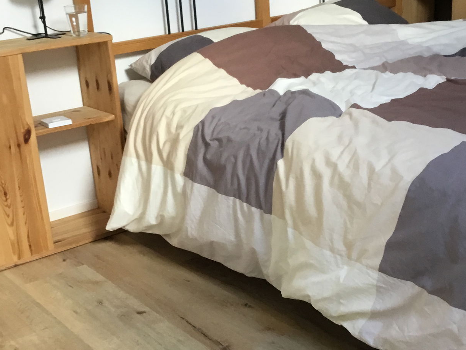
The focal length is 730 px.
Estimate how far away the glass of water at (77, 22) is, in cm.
251.3
